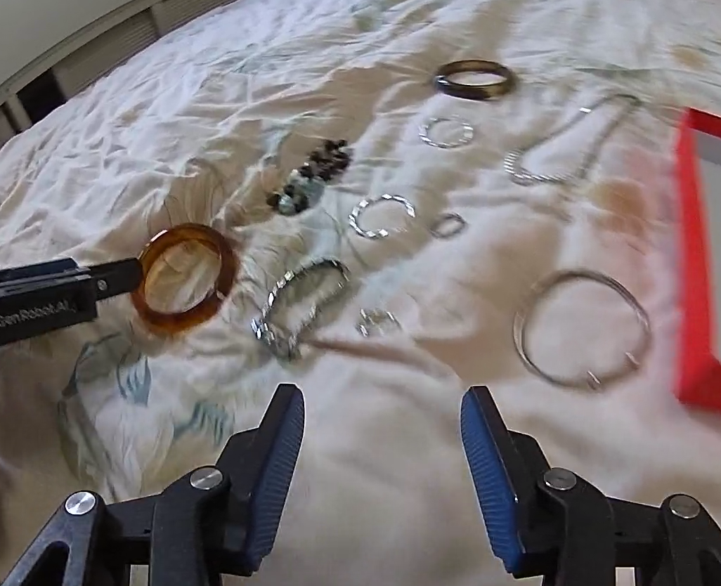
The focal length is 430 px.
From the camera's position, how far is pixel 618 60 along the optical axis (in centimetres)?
36.1

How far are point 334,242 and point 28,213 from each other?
366mm

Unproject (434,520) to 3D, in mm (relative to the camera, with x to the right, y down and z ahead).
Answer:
(27, 85, 145)

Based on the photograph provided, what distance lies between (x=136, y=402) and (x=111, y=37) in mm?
1559

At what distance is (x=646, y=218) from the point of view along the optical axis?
0.738 ft

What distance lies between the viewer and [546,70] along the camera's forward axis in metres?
0.355

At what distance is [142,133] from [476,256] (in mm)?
374

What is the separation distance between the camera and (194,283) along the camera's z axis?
0.268 metres

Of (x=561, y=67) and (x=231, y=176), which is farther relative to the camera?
(x=561, y=67)

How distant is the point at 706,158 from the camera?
0.231m

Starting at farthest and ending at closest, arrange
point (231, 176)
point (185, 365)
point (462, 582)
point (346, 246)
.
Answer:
point (231, 176)
point (346, 246)
point (185, 365)
point (462, 582)

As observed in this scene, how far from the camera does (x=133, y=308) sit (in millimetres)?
256

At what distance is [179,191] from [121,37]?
4.711 feet

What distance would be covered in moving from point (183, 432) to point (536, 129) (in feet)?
1.042

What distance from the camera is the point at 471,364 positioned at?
19.2 centimetres

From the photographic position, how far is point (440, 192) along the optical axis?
0.275 meters

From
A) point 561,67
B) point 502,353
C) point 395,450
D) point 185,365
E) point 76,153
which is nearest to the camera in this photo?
point 395,450

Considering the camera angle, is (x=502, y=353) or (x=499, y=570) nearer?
(x=499, y=570)

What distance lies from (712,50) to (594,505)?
651mm

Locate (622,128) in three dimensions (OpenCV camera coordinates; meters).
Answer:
(0.199, -0.126, 0.272)

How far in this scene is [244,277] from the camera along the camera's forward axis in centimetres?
25.5

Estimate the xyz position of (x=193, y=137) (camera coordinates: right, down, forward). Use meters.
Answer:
(-0.156, -0.143, 0.364)

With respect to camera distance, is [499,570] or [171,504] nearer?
[171,504]
